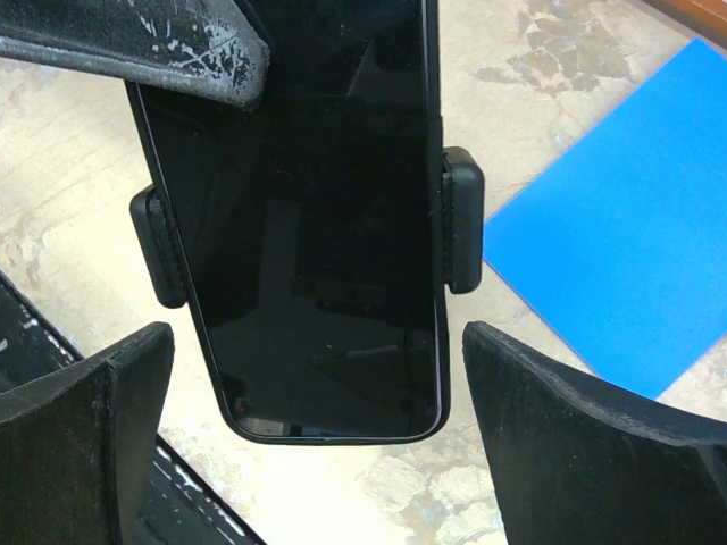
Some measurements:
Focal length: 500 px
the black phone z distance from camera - 0.127 m.
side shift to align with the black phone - 0.006 m left.
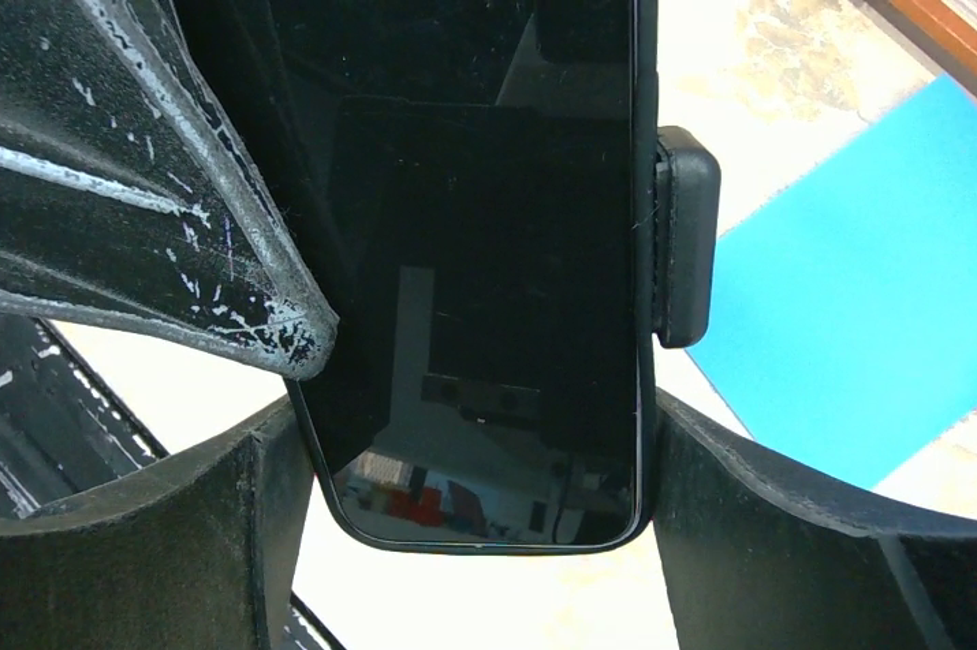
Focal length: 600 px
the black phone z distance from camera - 0.093 m.
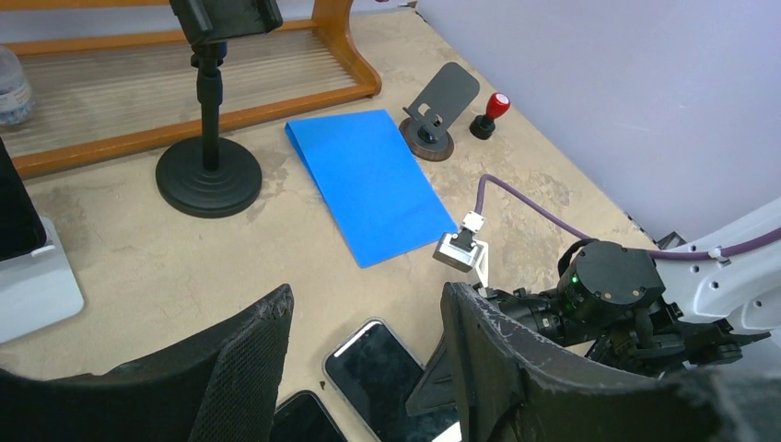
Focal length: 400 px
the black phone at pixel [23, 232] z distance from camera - 0.301 m.
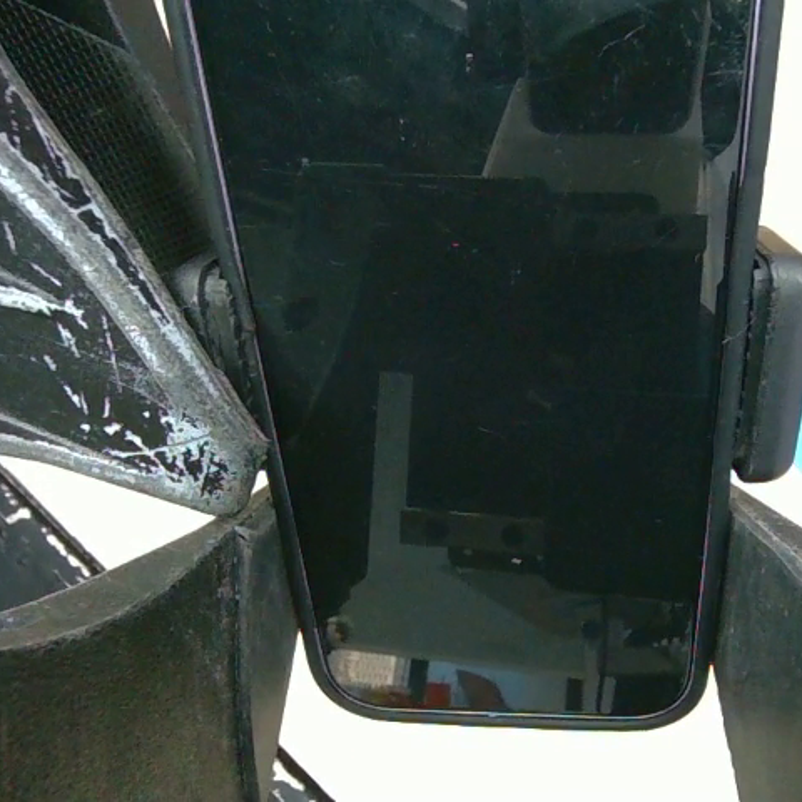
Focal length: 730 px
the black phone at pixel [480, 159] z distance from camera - 0.091 m.
